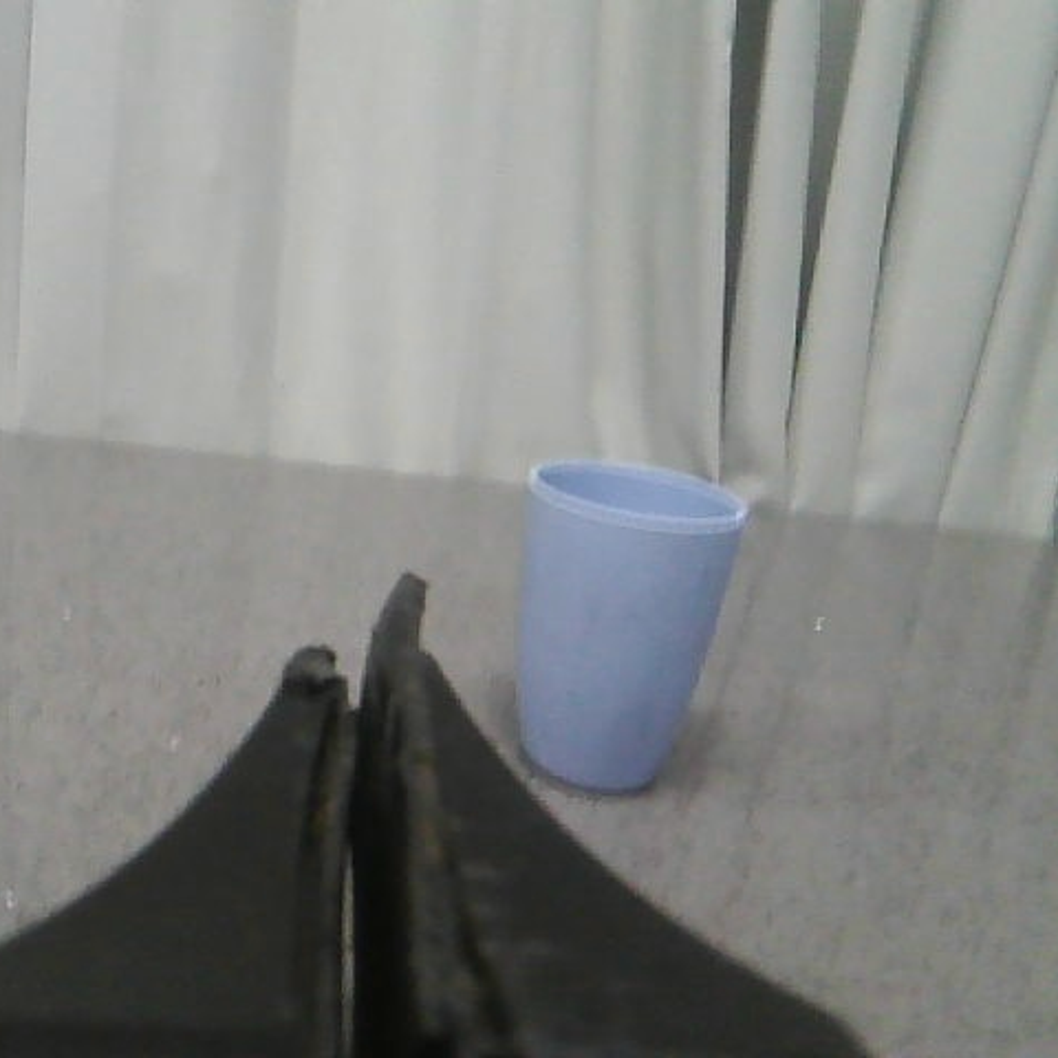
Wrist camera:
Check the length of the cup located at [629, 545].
Estimated 126 mm.

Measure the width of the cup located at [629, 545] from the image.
It measures about 67 mm.

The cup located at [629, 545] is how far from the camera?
I'd estimate 365 mm.

